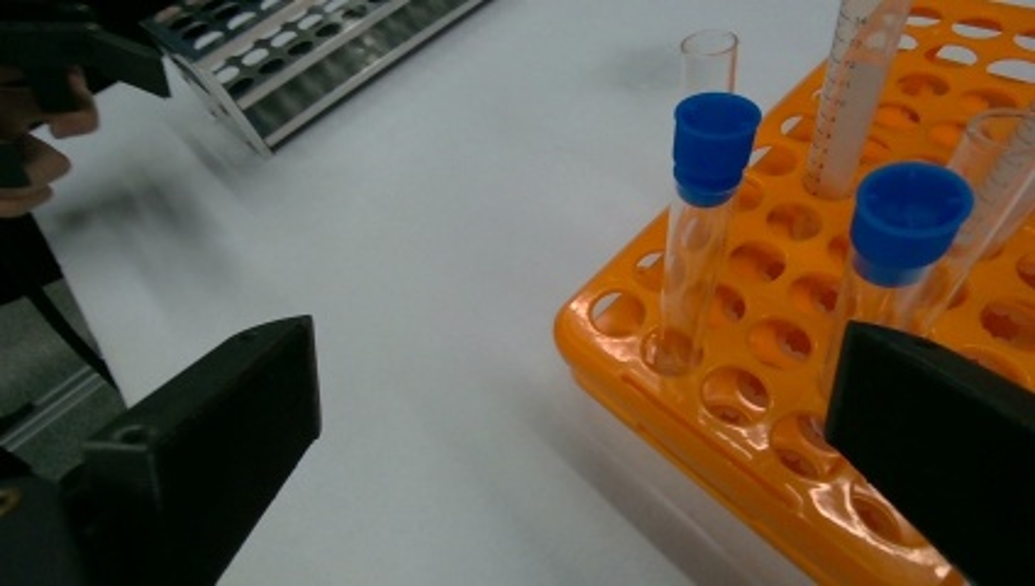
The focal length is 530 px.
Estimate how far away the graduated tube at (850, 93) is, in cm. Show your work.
Physical span ≈ 1.7 cm
Opposite edges: (822, 85), (878, 102)
Span in the image = √((878 − 822)² + (102 − 85)²) = 59 px
Depth = focal length × physical span / span in the image = 530 × 1.7 / 59 = 15.3 cm
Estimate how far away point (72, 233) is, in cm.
35.9
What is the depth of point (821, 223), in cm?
18.2
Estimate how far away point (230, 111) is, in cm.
32.9
